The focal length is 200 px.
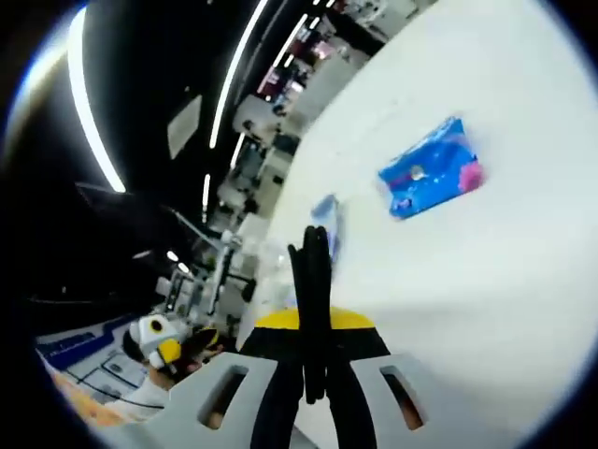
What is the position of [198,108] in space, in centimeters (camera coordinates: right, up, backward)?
(-204.3, 199.7, -276.9)

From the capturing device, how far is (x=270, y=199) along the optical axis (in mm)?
5203

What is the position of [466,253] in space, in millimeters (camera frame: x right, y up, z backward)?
(136, -30, -132)

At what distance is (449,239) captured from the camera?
0.153 metres

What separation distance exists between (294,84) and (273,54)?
1667mm

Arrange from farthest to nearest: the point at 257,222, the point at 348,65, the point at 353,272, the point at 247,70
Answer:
the point at 247,70 > the point at 257,222 > the point at 348,65 > the point at 353,272

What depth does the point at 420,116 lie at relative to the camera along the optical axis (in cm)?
25.2

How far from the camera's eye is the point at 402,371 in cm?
4.5

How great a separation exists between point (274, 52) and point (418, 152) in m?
5.255

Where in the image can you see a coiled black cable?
[312, 281]

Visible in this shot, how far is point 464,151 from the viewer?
0.150m

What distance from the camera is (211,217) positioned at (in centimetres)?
538.4

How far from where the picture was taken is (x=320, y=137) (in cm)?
76.8

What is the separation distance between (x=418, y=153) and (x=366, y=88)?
0.488 m

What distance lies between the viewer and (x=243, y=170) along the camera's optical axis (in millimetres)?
4967

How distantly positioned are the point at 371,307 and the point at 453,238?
12.0 centimetres

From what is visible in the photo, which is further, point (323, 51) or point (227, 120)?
point (227, 120)

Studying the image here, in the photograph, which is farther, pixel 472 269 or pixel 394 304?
pixel 394 304
